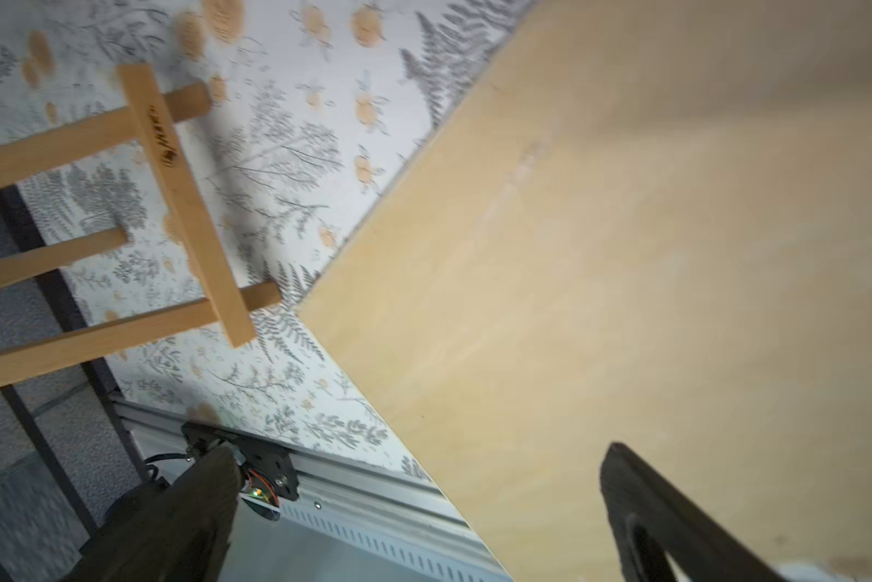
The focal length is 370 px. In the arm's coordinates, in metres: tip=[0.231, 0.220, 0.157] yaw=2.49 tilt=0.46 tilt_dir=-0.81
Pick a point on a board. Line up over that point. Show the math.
Board: at (642, 258)
Going straight down, the gripper lands at: (527, 256)
Offset right in the picture ≈ 0.057 m
Offset up in the picture ≈ 0.009 m
Picture right, in the arm's axes = (cos(yaw), sin(yaw)) = (cos(2.49), sin(2.49)) = (-0.795, 0.606)
Picture up, in the arm's axes = (-sin(yaw), cos(yaw)) = (-0.606, -0.795)
Move = offset right × picture right + offset up × picture up = 0.057 × (-0.795, 0.606) + 0.009 × (-0.606, -0.795) = (-0.051, 0.027) m
Target = tip + move = (0.231, 0.220) + (-0.051, 0.027) = (0.180, 0.247) m
Distance to move = √((-0.051)² + 0.027²) = 0.058 m
Lined up already (within 0.02 m)? 0.058 ≥ 0.02, so no
